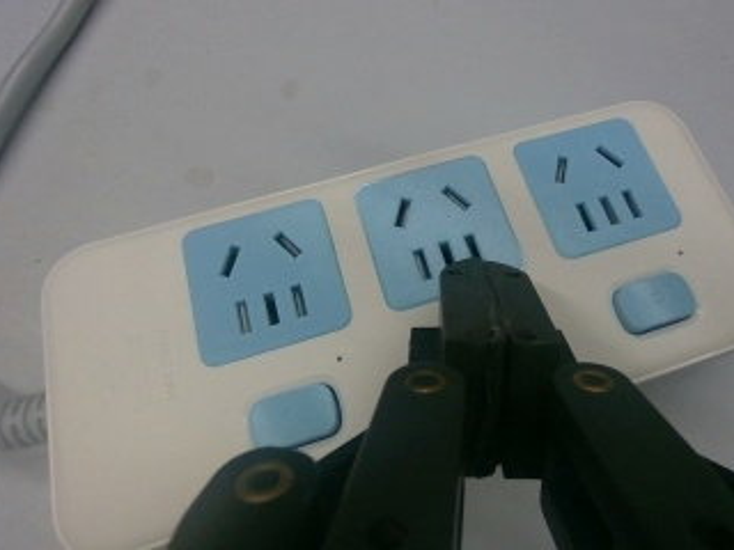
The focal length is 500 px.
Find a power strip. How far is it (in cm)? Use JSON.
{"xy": [230, 317], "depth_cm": 11.2}
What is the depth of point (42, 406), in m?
0.112
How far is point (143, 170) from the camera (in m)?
0.159
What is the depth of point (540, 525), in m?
0.127
